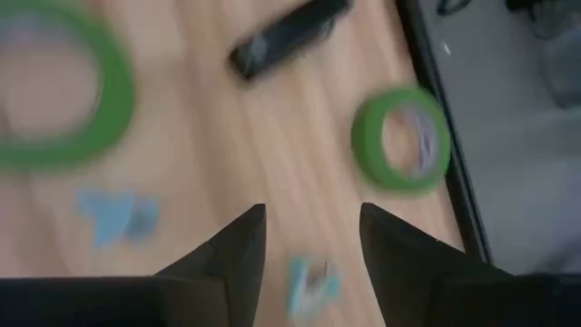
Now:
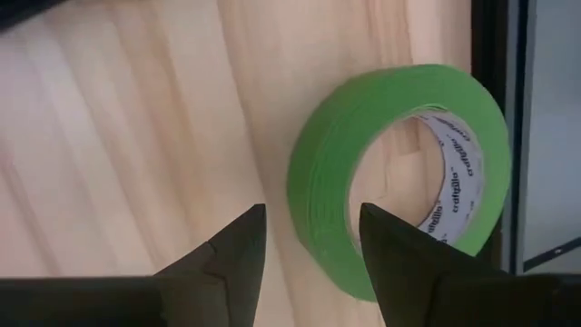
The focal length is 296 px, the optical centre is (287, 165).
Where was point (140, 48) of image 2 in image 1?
[291, 92]
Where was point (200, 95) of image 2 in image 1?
[312, 109]
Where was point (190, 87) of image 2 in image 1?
[309, 106]
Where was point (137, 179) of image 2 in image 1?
[292, 144]
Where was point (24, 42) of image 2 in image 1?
[255, 92]
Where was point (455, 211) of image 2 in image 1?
[429, 155]
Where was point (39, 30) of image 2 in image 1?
[259, 87]
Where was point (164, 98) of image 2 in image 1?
[300, 110]
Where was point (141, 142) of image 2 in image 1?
[293, 128]
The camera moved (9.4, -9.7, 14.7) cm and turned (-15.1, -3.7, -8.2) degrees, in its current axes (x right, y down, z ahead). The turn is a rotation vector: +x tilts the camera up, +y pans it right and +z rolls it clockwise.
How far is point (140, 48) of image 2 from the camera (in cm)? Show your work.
Same point in image 1: (291, 92)
Lens distortion: small
Corrected for the turn = (291, 92) rotated by (15.1, 3.7, 8.2) degrees = (329, 4)
Disparity in x = 329 − 140 = 189 px
Pixels from centre = 329 − 287 = 42 px
Depth = (focal length × move right − pixels from centre × move ahead) ÷ disparity = (296 × 9.4 − 42 × 14.7) ÷ 189 = (2782.4 − 617.4) ÷ 189 = 2165 ÷ 189 = 11.5 cm
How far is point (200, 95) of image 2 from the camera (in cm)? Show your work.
Same point in image 1: (312, 109)
Lens distortion: small
Corrected for the turn = (312, 109) rotated by (15.1, 3.7, 8.2) degrees = (349, 27)
Disparity in x = 349 − 200 = 149 px
Pixels from centre = 349 − 287 = 62 px
Depth = (focal length × move right − pixels from centre × move ahead) ÷ disparity = (296 × 9.4 − 62 × 14.7) ÷ 149 = (2782.4 − 911.4) ÷ 149 = 1871 ÷ 149 = 12.6 cm
